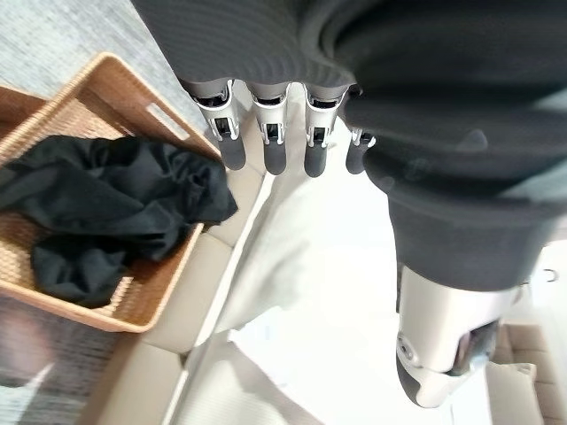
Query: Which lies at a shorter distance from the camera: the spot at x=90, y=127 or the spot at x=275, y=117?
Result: the spot at x=275, y=117
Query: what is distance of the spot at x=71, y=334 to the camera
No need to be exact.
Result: 0.52 m
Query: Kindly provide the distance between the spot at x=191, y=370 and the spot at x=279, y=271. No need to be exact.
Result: 0.21 m
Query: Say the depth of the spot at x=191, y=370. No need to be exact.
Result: 0.43 m
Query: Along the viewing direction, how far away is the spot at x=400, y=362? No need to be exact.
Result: 0.08 m
